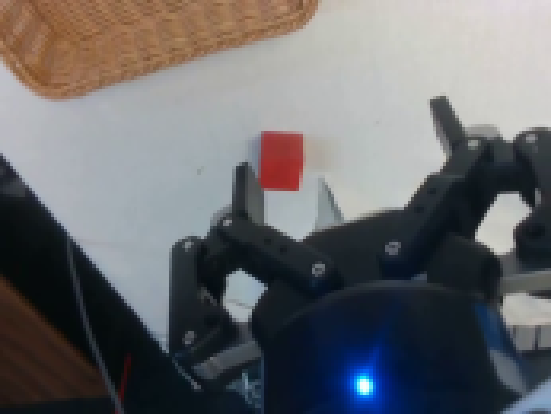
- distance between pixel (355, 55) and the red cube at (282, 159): 135 millimetres
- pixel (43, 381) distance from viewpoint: 1131 millimetres
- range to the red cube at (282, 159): 587 millimetres
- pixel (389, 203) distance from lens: 704 millimetres
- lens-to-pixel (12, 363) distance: 1082 millimetres
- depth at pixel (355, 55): 550 millimetres
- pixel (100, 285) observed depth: 922 millimetres
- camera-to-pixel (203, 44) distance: 476 millimetres
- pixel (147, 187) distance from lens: 688 millimetres
